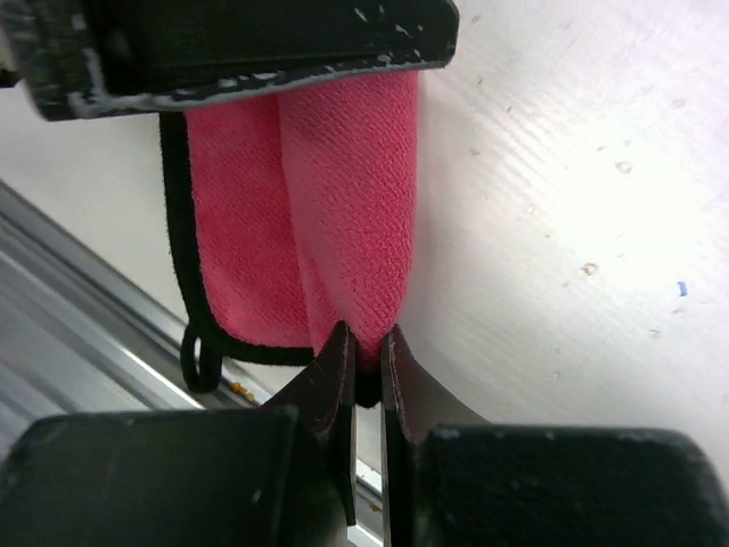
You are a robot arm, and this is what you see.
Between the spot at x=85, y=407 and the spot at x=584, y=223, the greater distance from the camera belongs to the spot at x=85, y=407.
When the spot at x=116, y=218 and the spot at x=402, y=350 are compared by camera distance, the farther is the spot at x=116, y=218.
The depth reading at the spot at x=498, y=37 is 5.9 inches.
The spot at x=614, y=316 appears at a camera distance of 6.2 inches.
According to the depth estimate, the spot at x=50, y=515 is 1.2 inches from the camera.
